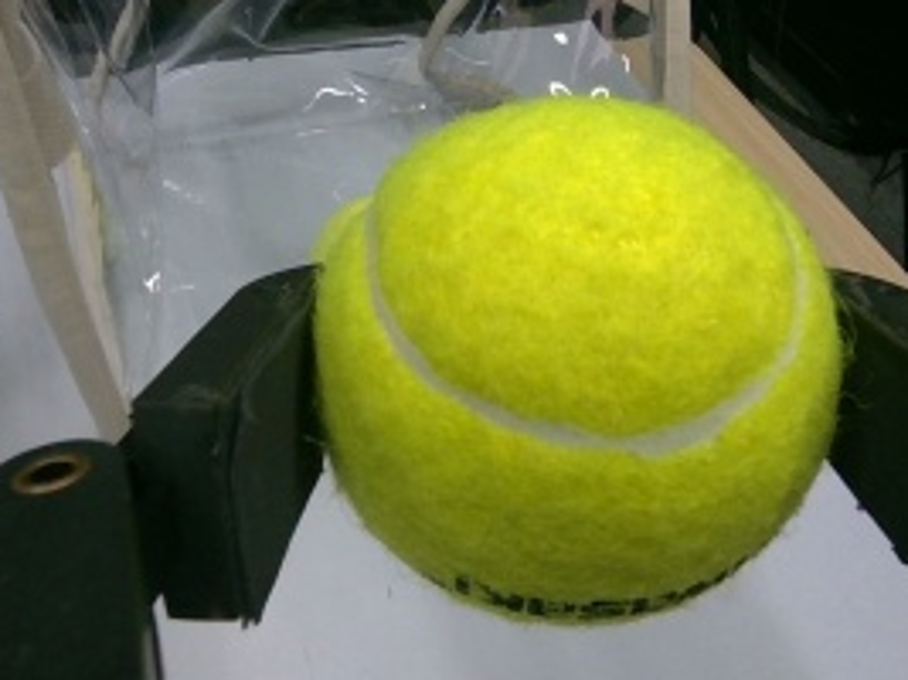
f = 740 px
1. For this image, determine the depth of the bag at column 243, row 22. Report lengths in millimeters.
364
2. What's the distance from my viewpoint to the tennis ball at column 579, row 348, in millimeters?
56
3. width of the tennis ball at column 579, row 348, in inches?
1.9
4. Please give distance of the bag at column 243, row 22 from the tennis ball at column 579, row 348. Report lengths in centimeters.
36.0
